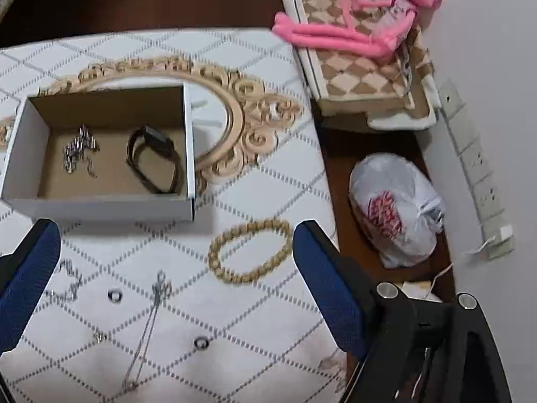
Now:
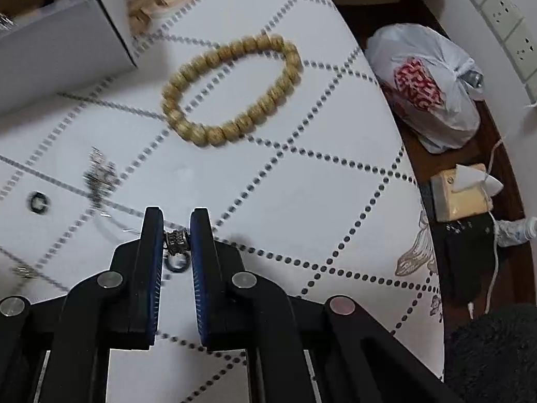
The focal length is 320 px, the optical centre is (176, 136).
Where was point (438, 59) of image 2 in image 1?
[410, 196]
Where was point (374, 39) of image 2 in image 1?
[361, 165]
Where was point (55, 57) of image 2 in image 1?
[147, 211]
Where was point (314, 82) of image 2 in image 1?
hidden
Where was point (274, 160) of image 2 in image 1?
[265, 298]
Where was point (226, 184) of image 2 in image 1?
[235, 307]
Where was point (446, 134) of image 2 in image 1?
[402, 255]
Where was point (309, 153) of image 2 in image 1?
[285, 297]
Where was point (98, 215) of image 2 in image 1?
[155, 311]
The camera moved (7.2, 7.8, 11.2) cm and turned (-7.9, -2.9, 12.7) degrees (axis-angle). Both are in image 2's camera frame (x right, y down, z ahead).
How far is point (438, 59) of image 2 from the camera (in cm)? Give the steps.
Match in image 1: (410, 196)
Lens distortion: too large to triangulate
Depth by eye ≈ 43.0 cm
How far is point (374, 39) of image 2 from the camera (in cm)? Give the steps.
Match in image 1: (361, 165)
Lens distortion: too large to triangulate
Depth by eye ≈ 57.3 cm
